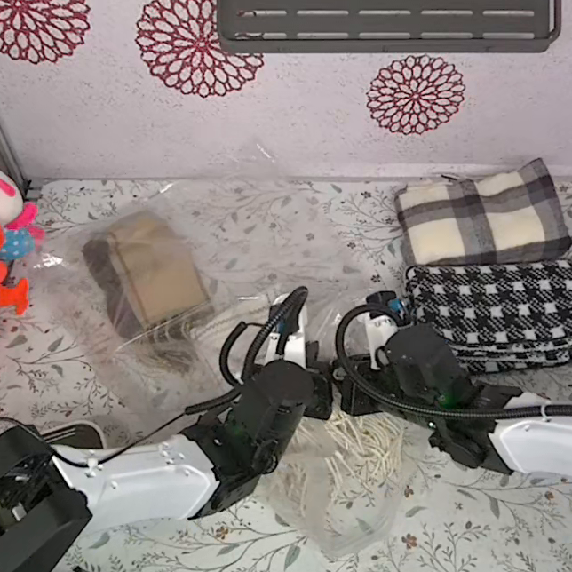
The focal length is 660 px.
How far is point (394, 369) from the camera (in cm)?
70.0
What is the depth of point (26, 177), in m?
1.266
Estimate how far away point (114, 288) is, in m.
1.038
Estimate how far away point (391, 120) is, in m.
1.187
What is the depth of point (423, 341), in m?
0.687
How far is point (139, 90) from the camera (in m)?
1.119
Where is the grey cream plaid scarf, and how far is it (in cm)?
(516, 212), 109.3 cm
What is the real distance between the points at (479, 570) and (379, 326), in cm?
32.7
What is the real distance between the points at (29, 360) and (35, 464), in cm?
55.4
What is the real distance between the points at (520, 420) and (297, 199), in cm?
68.1
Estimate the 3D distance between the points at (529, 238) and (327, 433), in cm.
48.9
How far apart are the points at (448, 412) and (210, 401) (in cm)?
25.4
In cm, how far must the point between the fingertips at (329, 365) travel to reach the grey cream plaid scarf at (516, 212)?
43.8
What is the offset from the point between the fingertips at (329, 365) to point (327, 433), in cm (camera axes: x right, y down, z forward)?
-0.4, 7.7, -5.0
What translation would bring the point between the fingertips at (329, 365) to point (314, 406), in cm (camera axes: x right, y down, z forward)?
-2.1, 3.0, -9.9
